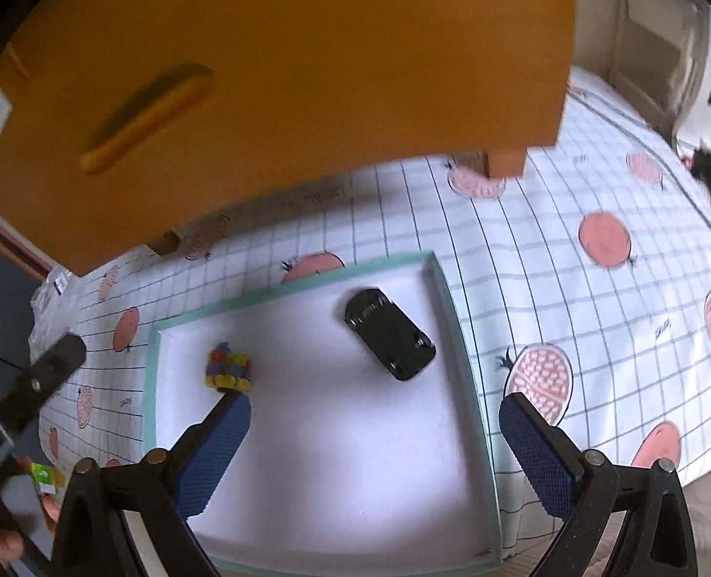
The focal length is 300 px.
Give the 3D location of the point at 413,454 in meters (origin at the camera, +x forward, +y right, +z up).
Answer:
(0.191, 0.041, -0.121)

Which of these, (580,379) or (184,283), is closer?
(580,379)

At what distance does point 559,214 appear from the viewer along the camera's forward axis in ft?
0.845

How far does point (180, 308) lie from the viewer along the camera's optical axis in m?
0.322

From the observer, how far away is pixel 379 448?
199mm

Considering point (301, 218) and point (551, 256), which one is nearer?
point (551, 256)

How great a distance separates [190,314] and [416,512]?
281 mm

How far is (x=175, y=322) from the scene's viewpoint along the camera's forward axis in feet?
0.951

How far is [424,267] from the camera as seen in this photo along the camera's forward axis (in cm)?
25.1

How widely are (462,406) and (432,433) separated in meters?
0.029

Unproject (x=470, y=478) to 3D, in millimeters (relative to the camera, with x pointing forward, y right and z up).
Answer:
(175, 82, -138)

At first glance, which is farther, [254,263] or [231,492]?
[254,263]

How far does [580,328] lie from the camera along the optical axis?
0.673 feet

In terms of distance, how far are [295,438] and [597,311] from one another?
0.940ft

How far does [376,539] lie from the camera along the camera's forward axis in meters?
0.167

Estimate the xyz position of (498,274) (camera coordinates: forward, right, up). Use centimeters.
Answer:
(24.3, 12.5, 1.3)

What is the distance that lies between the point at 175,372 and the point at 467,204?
357mm

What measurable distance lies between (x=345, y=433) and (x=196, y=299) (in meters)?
0.231

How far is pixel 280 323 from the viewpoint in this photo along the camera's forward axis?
26.6cm

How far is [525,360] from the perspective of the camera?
7.97 inches
